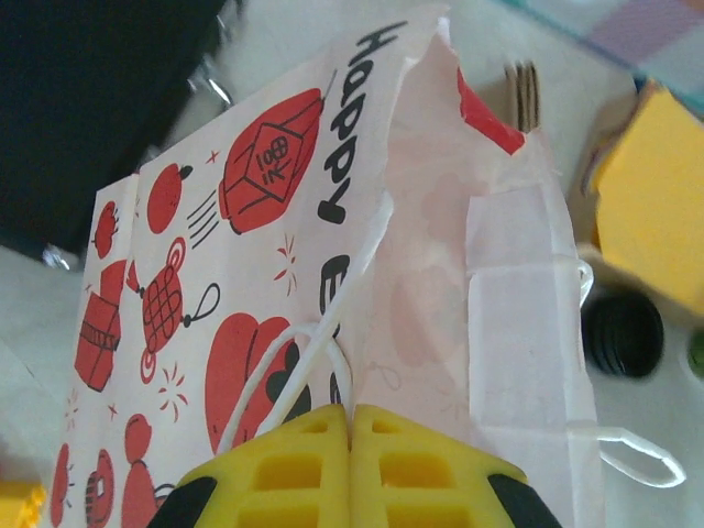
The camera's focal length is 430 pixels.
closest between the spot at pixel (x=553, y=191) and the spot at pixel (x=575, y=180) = The spot at pixel (x=553, y=191).
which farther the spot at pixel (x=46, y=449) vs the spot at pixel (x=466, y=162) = The spot at pixel (x=46, y=449).
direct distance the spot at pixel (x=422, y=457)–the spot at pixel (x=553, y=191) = 6.8 in.
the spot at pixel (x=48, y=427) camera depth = 13.4 in.
